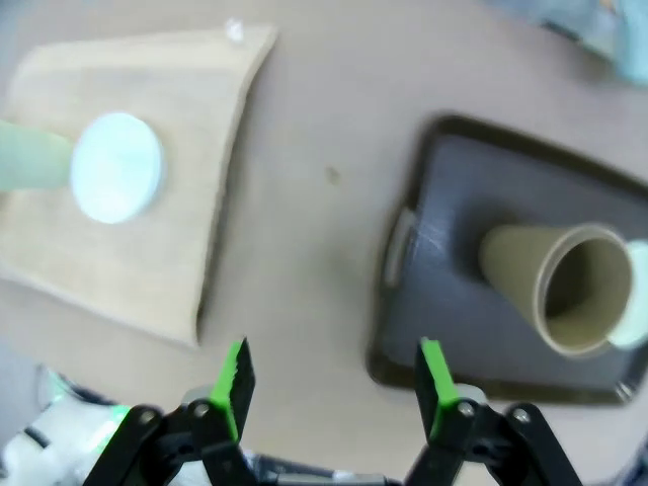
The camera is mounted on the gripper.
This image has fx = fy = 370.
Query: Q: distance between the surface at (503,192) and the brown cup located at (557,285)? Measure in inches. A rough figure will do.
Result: About 4 inches.
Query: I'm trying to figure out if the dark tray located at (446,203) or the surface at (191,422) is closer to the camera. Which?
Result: The surface at (191,422).
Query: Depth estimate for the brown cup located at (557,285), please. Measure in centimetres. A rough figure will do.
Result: About 31 centimetres.
